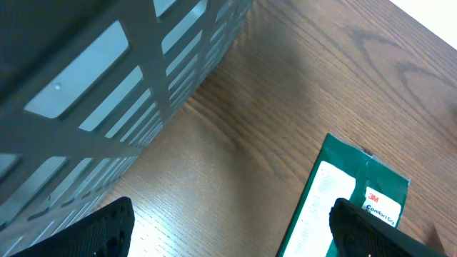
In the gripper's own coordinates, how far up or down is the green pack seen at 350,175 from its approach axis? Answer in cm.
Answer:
11.8 cm down.
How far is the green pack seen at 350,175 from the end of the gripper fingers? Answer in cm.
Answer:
Approximately 26.5 cm.
